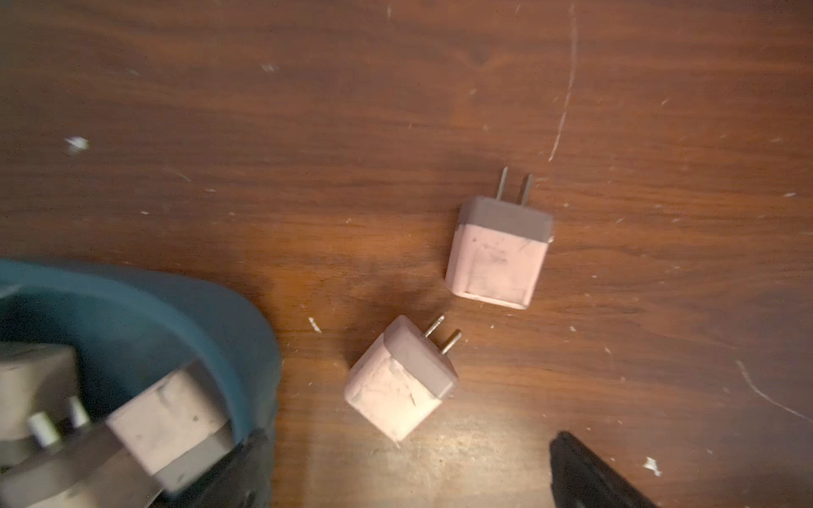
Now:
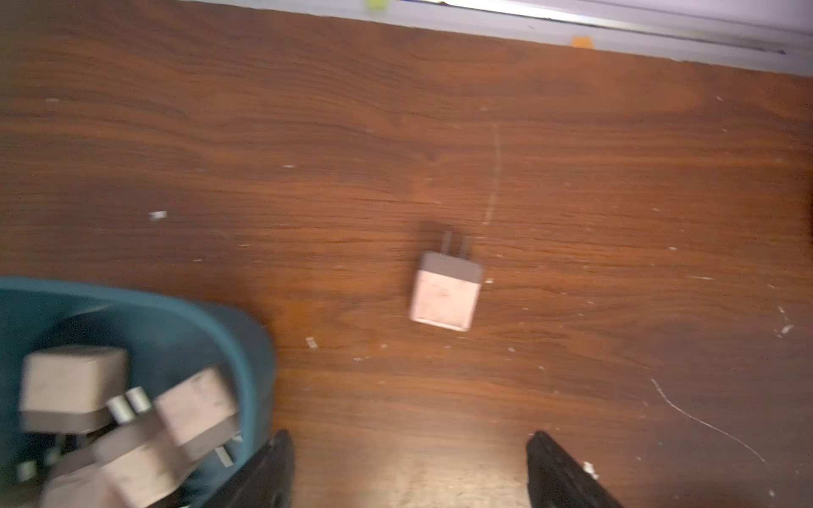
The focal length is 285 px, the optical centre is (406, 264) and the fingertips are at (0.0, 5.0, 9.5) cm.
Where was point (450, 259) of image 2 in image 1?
[511, 208]
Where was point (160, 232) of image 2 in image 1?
[84, 170]
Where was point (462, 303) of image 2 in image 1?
[525, 271]
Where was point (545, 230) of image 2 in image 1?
[628, 170]
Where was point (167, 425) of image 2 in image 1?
[129, 451]
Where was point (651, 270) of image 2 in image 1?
[757, 224]
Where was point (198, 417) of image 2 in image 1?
[171, 437]
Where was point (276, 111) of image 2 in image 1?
out of view
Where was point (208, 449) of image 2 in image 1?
[188, 477]
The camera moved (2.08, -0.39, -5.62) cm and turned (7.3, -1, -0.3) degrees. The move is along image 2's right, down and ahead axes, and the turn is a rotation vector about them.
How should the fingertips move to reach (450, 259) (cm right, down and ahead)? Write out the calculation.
Match in image 1: (511, 208)
Lens distortion: small
With the camera's turn undone = (511, 208) rotated by (-7.3, 1, 0.3) degrees = (515, 245)
Disparity in x = 515 - 450 = 65 px
Pixels from centre = 515 - 406 = 109 px
Depth = (focal length * move right - pixels from centre * move ahead) / disparity = (285 * 2.08 - 109 * (-5.62)) / 65 = (592.8 - (-612.58)) / 65 = 1205.38 / 65 = 18.5 cm
Right of the camera = (x - centre x) * depth / focal length = (450 - 406) * 18.5 / 285 = 2.9 cm
Down from the camera = (y - centre y) * depth / focal length = (259 - 264) * 18.5 / 285 = -0.3 cm
Offset = (right, down, depth) - fingertips = (2.9, -0.3, 18.5) - (0.0, 5.0, 9.5) = (2.9, -5.3, 9.0) cm
Between the fingers? no
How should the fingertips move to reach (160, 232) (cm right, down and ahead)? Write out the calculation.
Match in image 1: (84, 170)
Lens distortion: small
With the camera's turn undone = (84, 170) rotated by (-7.3, 1, 0.3) degrees = (106, 209)
Disparity in x = 106 - 160 = -54 px
Pixels from centre = 106 - 406 = -300 px
Depth = (focal length * move right - pixels from centre * move ahead) / disparity = (285 * 2.08 - (-300) * (-5.62)) / (-54) = (592.8 - 1686) / (-54) = -1093.2 / (-54) = 20.2 cm
Right of the camera = (x - centre x) * depth / focal length = (160 - 406) * 20.2 / 285 = -17.4 cm
Down from the camera = (y - centre y) * depth / focal length = (232 - 264) * 20.2 / 285 = -2.3 cm
Offset = (right, down, depth) - fingertips = (-17.4, -2.3, 20.2) - (0.0, 5.0, 9.5) = (-17.4, -7.3, 10.7) cm
Between the fingers? no
